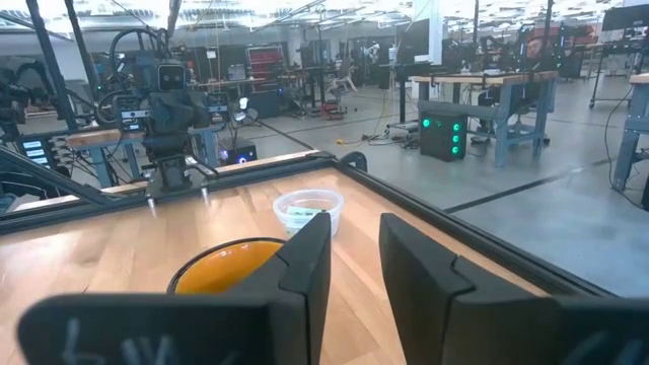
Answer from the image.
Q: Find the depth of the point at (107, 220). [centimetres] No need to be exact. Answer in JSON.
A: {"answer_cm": 62}
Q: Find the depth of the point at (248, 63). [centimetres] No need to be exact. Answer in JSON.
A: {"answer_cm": 470}
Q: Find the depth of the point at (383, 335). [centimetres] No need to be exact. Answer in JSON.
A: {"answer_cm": 31}
